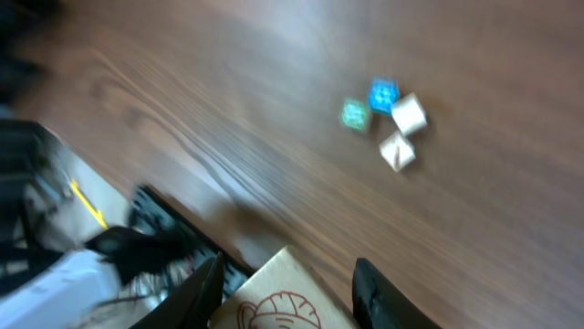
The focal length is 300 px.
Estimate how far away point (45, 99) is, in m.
0.726
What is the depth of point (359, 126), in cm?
37.2
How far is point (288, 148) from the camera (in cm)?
44.8
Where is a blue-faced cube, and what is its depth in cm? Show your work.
Position in the image: (384, 94)
Opposite edges: (380, 113), (387, 81)
Size in the image = sqrt((387 - 380)^2 + (113 - 81)^2) = 33 px
Actual size ≈ 3.9 cm
Distance from the camera = focal length * actual size / size in the image = 300 * 3.9 / 33 = 35.5 cm
